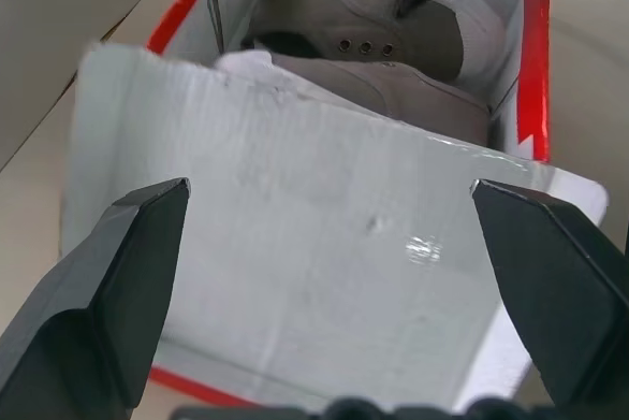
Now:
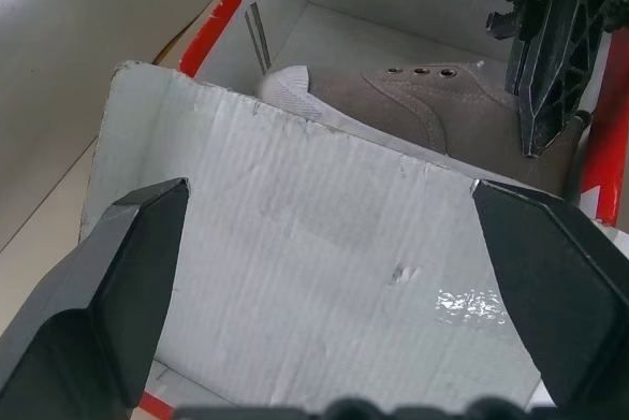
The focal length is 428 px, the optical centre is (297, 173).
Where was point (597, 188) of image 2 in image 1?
[530, 137]
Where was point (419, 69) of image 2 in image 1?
[365, 45]
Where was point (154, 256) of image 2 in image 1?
on the gripper
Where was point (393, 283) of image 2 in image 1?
[368, 233]
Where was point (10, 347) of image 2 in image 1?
on the gripper
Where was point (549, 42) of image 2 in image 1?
moved
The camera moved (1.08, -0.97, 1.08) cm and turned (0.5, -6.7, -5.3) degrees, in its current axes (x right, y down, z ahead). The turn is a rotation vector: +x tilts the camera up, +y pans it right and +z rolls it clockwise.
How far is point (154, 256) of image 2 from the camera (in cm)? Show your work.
Match in image 1: it moves with the camera, so can't triangulate
Estimated depth: about 8.0 cm
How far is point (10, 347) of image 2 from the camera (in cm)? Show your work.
Match in image 1: it moves with the camera, so can't triangulate
Estimated depth: about 5.7 cm
